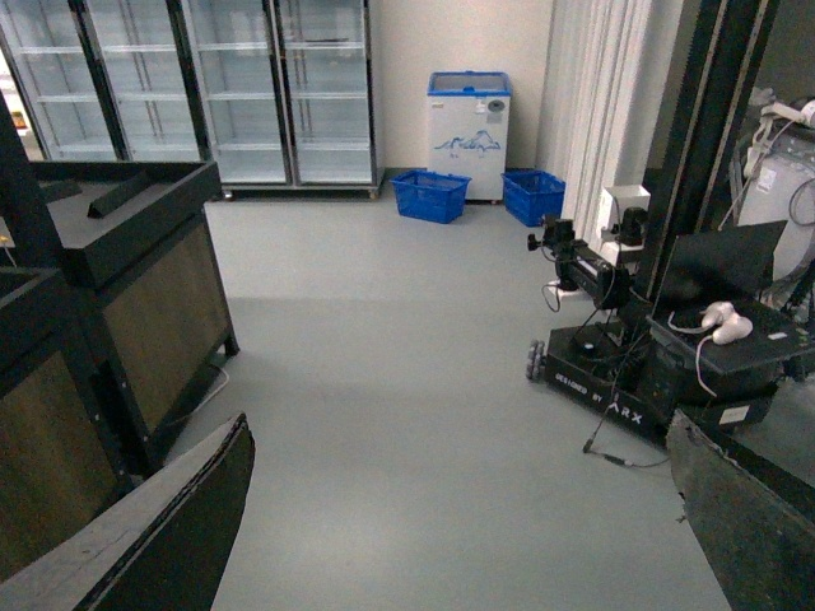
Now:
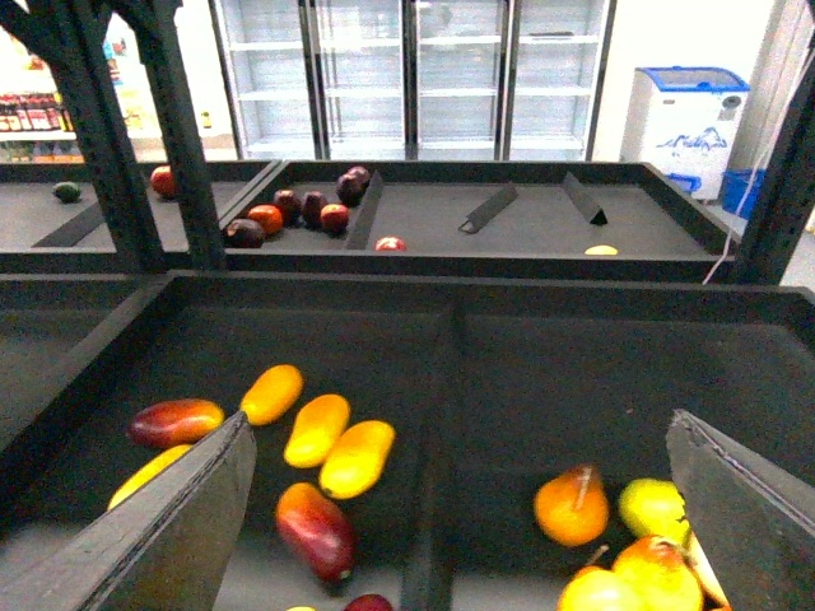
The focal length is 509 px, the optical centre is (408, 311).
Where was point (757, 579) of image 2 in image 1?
on the gripper
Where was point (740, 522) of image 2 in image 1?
on the gripper
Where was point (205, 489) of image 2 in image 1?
on the gripper
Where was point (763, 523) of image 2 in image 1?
on the gripper
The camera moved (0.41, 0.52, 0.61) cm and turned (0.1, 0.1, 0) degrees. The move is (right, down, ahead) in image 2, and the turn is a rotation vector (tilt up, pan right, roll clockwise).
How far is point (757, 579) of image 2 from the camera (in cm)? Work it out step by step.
Match in image 1: it moves with the camera, so can't triangulate
Depth ≈ 7.8 cm
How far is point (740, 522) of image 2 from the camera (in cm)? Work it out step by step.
Match in image 1: it moves with the camera, so can't triangulate
Depth ≈ 8.1 cm
